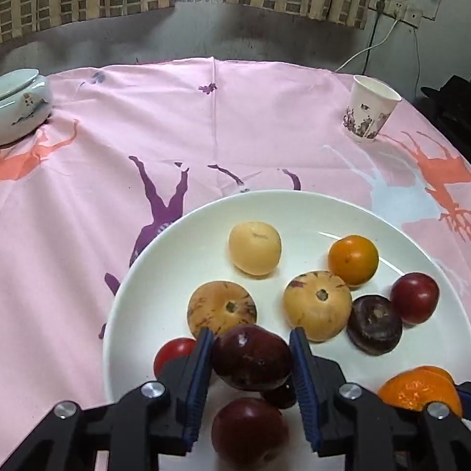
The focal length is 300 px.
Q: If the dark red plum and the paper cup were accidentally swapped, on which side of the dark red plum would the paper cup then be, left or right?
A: left
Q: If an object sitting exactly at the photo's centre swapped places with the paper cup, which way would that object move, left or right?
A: right
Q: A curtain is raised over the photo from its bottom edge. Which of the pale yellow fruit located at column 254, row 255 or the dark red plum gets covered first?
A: the dark red plum
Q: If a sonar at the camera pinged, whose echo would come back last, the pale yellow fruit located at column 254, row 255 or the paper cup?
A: the paper cup
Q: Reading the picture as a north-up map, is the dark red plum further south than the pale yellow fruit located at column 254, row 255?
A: yes
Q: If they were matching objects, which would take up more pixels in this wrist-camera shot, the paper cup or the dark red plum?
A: the dark red plum
